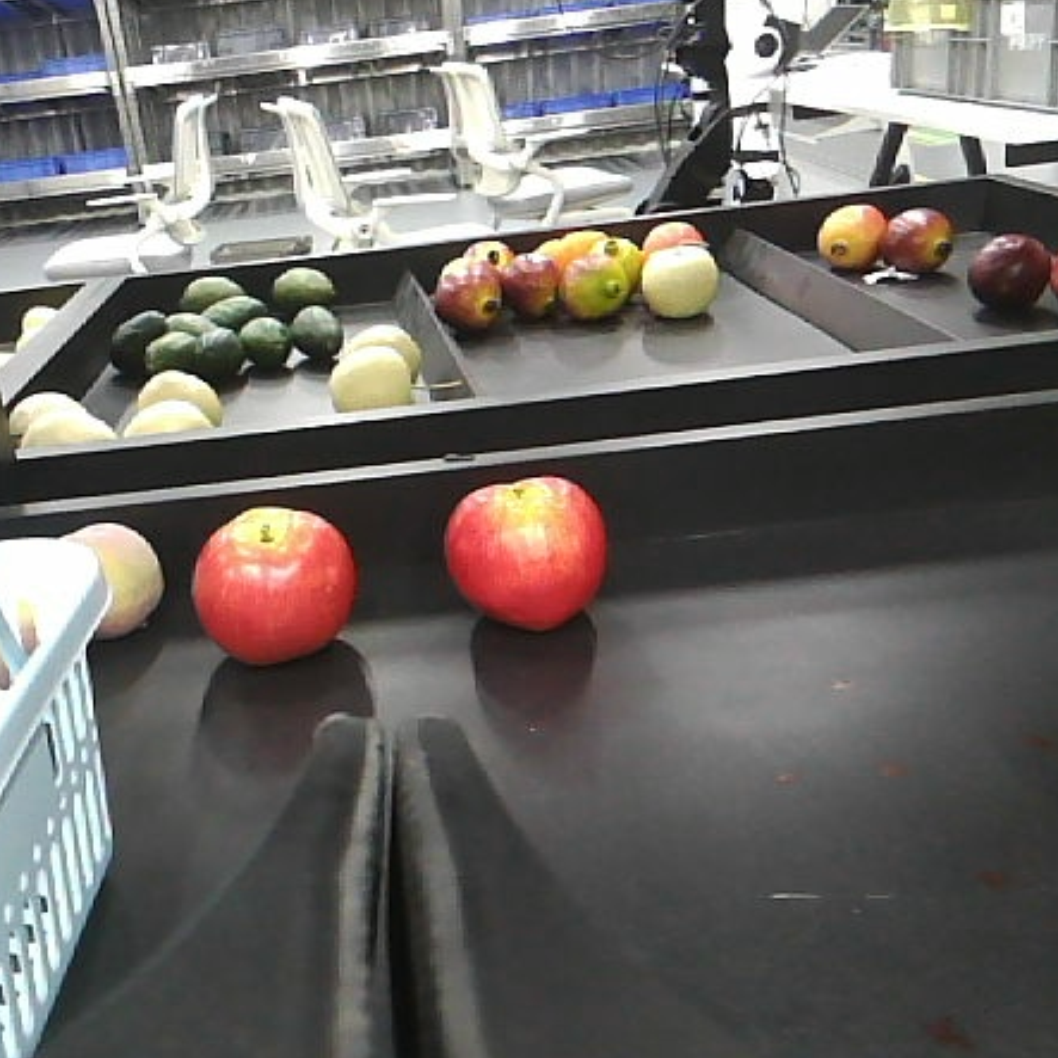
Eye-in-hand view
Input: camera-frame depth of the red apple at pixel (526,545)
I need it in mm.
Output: 687 mm
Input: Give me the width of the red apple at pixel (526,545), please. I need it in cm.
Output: 9.6 cm
